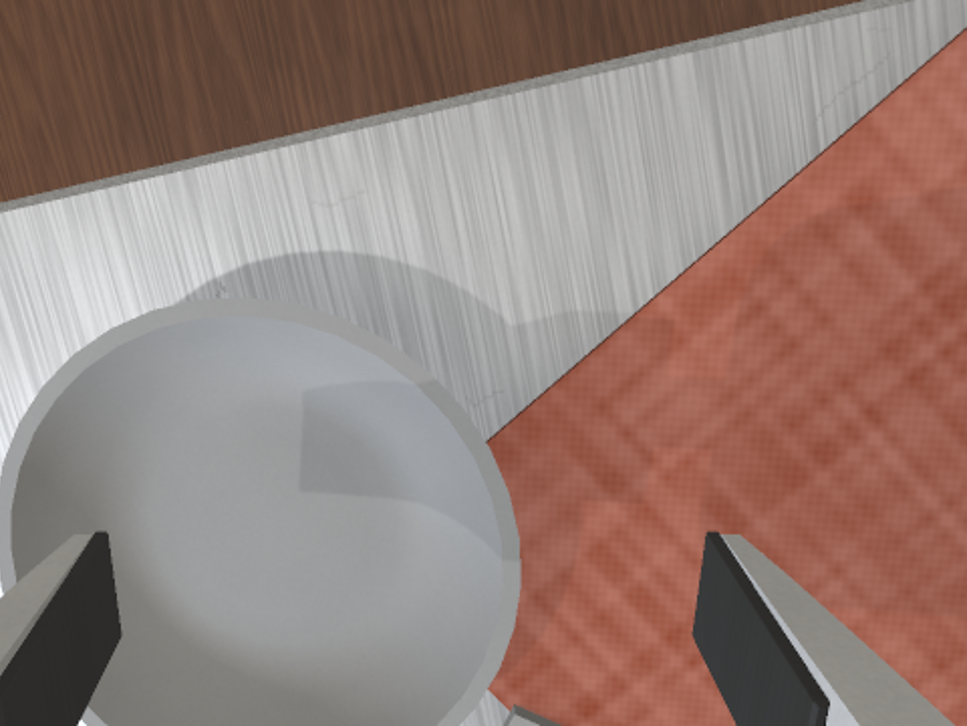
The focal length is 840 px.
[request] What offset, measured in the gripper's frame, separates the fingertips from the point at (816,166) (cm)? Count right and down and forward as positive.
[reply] (6.8, -5.1, 4.3)
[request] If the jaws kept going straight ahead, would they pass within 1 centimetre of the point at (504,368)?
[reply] no
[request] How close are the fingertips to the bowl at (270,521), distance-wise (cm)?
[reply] 4.9
